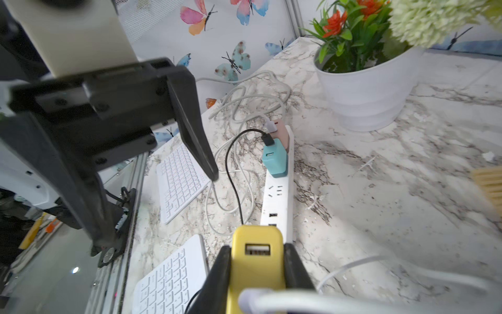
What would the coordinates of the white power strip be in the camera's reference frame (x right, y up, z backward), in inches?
(1.7, -1.8, -10.8)
